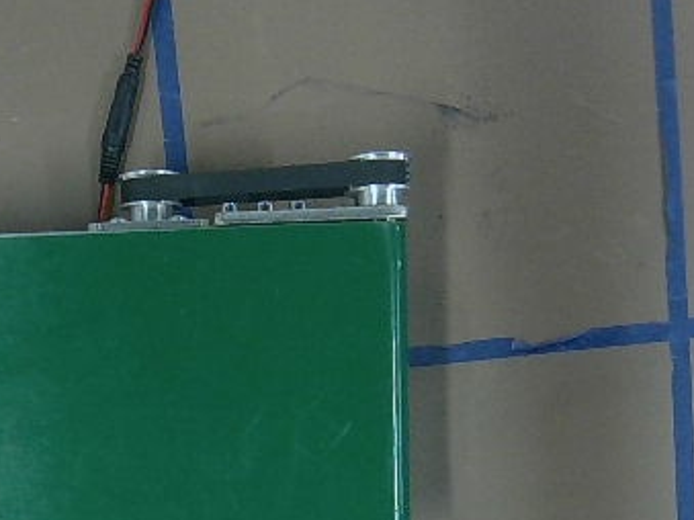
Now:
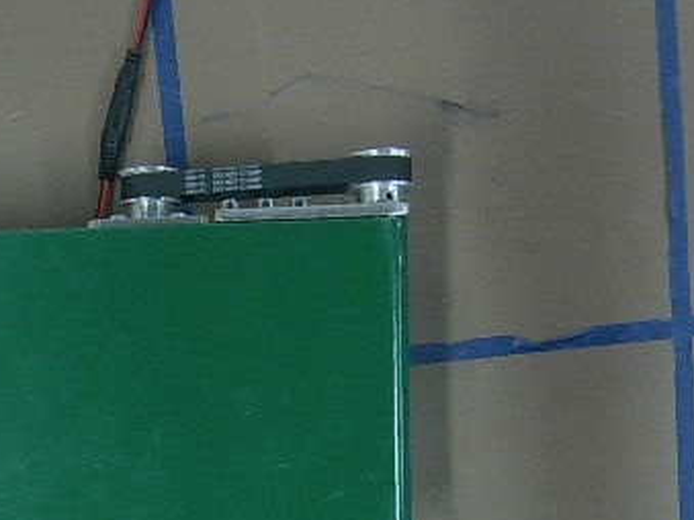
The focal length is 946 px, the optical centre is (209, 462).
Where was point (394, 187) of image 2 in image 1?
[392, 190]
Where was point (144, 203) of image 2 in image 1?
[144, 206]
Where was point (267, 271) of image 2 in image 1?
[266, 273]
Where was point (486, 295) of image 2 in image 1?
[484, 298]
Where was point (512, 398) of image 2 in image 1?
[511, 400]
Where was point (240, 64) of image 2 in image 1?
[240, 69]
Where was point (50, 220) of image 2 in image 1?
[51, 223]
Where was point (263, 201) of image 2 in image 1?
[262, 204]
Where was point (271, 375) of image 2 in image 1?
[270, 377]
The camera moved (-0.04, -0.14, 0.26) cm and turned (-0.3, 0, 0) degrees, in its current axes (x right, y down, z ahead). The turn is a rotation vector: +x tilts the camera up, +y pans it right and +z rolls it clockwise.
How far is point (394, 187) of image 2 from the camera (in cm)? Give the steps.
Match in image 1: (392, 190)
Lens distortion: small
With the camera's turn undone = (392, 190) rotated by (0.3, 0, 0) degrees = (392, 185)
Shift in x = 392 - 394 = -2 px, too small to triangulate
Depth by eye ≈ 38.8 cm
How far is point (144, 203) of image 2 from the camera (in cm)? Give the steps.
Match in image 1: (144, 206)
Lens distortion: small
With the camera's turn undone = (144, 206) rotated by (0.3, 0, 0) degrees = (144, 201)
Shift in y = 201 - 203 = -2 px, too small to triangulate
Depth by eye ≈ 40.1 cm
